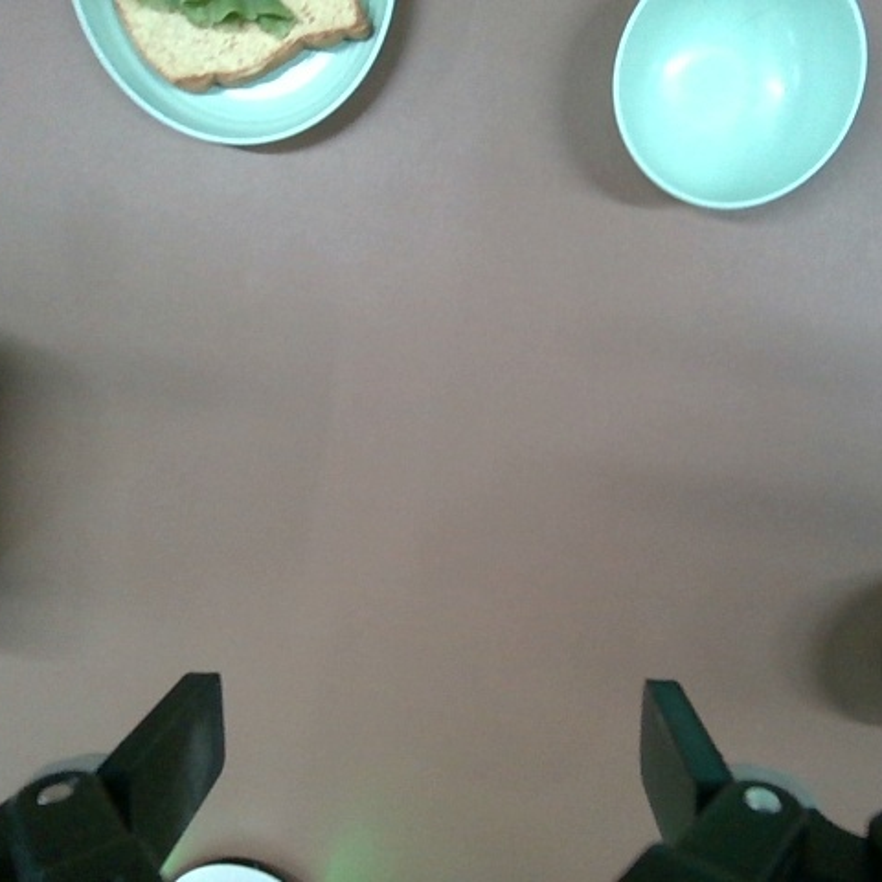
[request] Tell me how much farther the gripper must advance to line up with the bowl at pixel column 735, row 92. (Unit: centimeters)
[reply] 28.6 centimeters.
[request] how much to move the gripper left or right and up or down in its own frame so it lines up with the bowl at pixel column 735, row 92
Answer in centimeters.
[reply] Go 16.5 centimeters to the right and 25.3 centimeters up.
